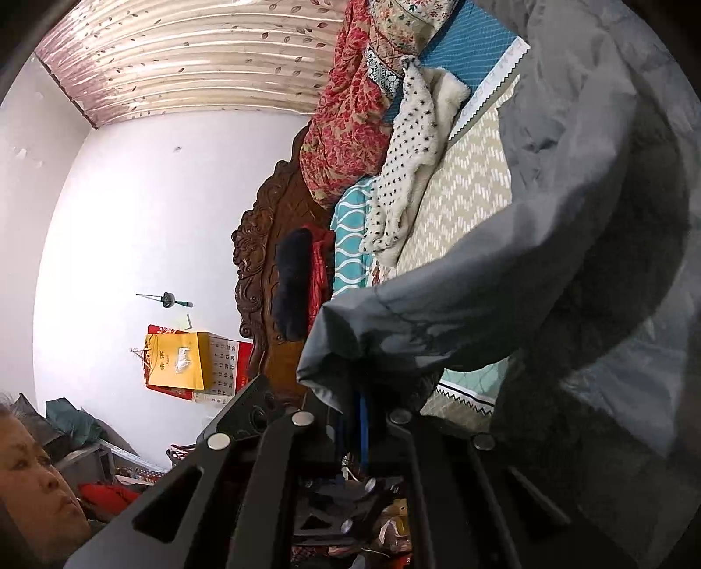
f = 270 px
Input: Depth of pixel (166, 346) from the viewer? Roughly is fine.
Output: Approx. 103 cm
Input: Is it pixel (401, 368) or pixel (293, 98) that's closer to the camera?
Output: Pixel (401, 368)
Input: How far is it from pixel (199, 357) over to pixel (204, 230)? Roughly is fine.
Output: Approx. 62 cm
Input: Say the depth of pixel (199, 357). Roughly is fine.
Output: Approx. 102 cm
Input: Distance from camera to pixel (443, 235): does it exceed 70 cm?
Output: Nope
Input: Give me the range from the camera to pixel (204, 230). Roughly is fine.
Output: Approx. 116 cm
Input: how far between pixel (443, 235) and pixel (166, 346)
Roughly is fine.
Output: Approx. 125 cm
